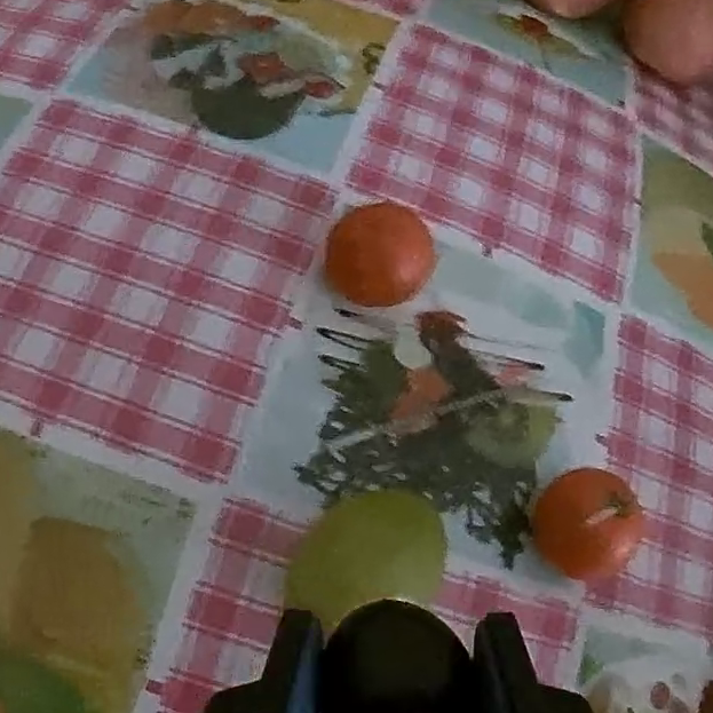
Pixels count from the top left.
Rotate this image 180 degrees: would the green fruit located at 374,546 then appear higher than the dark round fruit located at 399,686?
Options: no | yes
Answer:
no
In a coordinate system for this image where y increases upward, would the green fruit located at 374,546 get a higher y value than the orange located at 380,251?
Options: yes | no
Answer:
no
